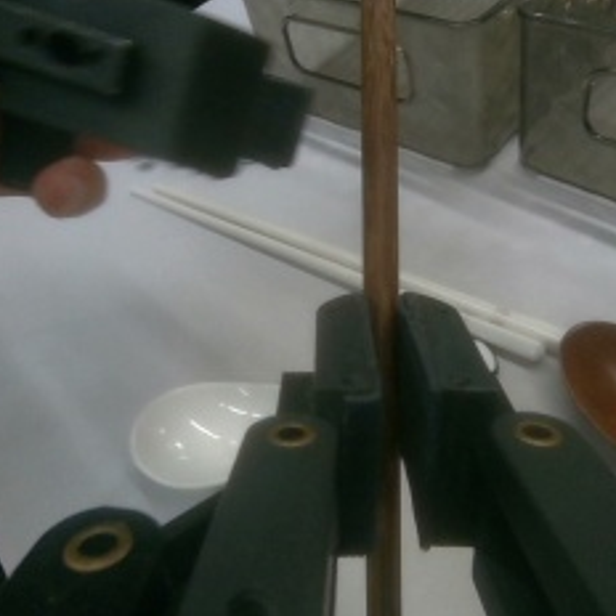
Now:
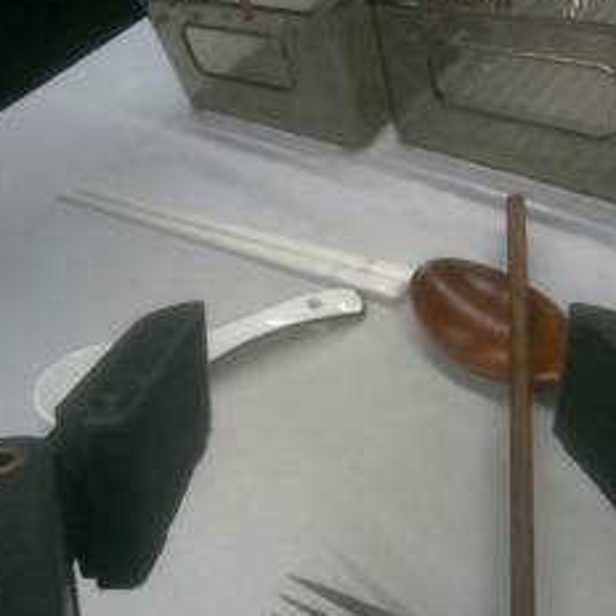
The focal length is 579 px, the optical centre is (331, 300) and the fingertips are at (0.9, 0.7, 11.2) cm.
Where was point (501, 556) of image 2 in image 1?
out of view
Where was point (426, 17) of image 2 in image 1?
[591, 39]
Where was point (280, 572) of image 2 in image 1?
out of view
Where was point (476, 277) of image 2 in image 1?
out of view
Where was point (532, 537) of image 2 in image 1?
out of view
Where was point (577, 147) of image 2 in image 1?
out of view
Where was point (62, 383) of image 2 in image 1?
[163, 434]
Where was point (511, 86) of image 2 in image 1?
out of view
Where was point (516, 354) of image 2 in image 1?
out of view
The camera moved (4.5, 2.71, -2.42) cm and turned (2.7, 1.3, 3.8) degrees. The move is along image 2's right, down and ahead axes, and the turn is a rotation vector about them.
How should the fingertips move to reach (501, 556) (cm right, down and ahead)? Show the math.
In image 1: out of view, so can't triangulate
Depth by eye ~ 16.9 cm
Right of the camera = (x - centre x) * depth / focal length = (501 - 331) * 16.9 / 579 = 5.0 cm
Down from the camera = (y - centre y) * depth / focal length = (556 - 300) * 16.9 / 579 = 7.5 cm
From the fingertips = (right, down, depth) - fingertips = (5.0, 7.5, 16.9) - (0.9, 0.7, 11.2) = (4.1, 6.8, 5.7) cm
Would closing now pinch that exact spot? no
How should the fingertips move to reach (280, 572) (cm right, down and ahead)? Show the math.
In image 1: out of view, so can't triangulate
Depth by eye ~ 18.1 cm
Right of the camera = (x - centre x) * depth / focal length = (280 - 331) * 18.1 / 579 = -1.6 cm
Down from the camera = (y - centre y) * depth / focal length = (572 - 300) * 18.1 / 579 = 8.5 cm
From the fingertips = (right, down, depth) - fingertips = (-1.6, 8.5, 18.1) - (0.9, 0.7, 11.2) = (-2.5, 7.8, 6.9) cm
Would closing now pinch that exact spot? no
